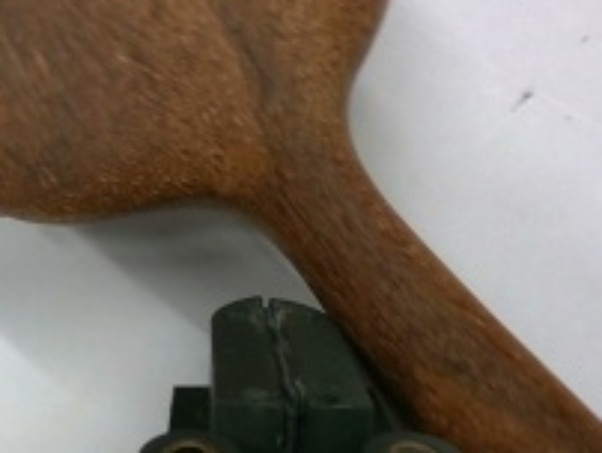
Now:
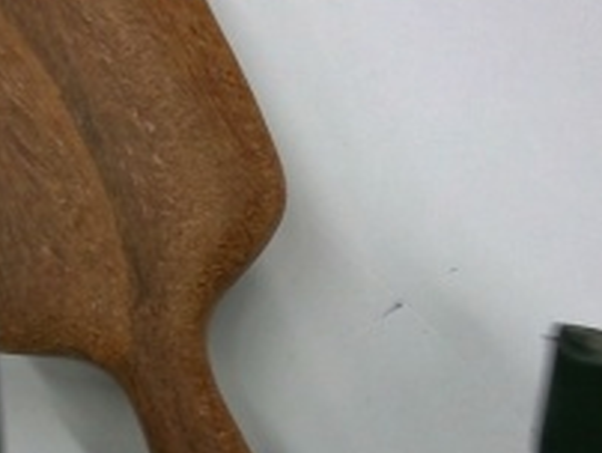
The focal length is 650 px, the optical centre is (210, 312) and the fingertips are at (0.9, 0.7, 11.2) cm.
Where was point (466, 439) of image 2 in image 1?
out of view
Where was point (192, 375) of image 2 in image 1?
[355, 182]
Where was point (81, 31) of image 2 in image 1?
out of view
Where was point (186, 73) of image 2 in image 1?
out of view
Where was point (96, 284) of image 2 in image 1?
[203, 88]
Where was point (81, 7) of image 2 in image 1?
out of view
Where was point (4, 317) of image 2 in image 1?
[87, 165]
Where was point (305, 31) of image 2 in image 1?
out of view
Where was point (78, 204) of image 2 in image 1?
out of view
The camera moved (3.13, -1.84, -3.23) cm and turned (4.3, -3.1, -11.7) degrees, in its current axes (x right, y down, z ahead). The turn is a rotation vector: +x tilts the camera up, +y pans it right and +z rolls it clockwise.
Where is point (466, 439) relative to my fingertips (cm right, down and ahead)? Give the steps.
In image 1: out of view, so can't triangulate
Depth by eye ~ 14.8 cm
Right of the camera = (x - centre x) * depth / focal length = (466 - 210) * 14.8 / 650 = 5.8 cm
Down from the camera = (y - centre y) * depth / focal length = (439 - 312) * 14.8 / 650 = 2.9 cm
Offset = (right, down, depth) - fingertips = (5.8, 2.9, 14.8) - (0.9, 0.7, 11.2) = (4.9, 2.2, 3.6) cm
Between the fingers? no
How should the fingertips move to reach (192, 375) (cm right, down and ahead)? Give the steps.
In image 1: (355, 182)
Lens distortion: small
Without the rotation = (355, 182) rotated by (-4.3, 3.1, 11.7) degrees = (409, 266)
Parallax in x = 409 - 192 = 217 px
Pixels from centre = 409 - 210 = 199 px
Depth = (focal length * move right - pixels from centre * move ahead) / parallax = (650 * 3.13 - 199 * (-3.23)) / 217 = (2034.5 - (-642.77)) / 217 = 2677.27 / 217 = 12.3 cm
Right of the camera = (x - centre x) * depth / focal length = (192 - 210) * 12.3 / 650 = -0.3 cm
Down from the camera = (y - centre y) * depth / focal length = (375 - 312) * 12.3 / 650 = 1.2 cm
Offset = (right, down, depth) - fingertips = (-0.3, 1.2, 12.3) - (0.9, 0.7, 11.2) = (-1.2, 0.5, 1.1) cm
Between the fingers? maybe
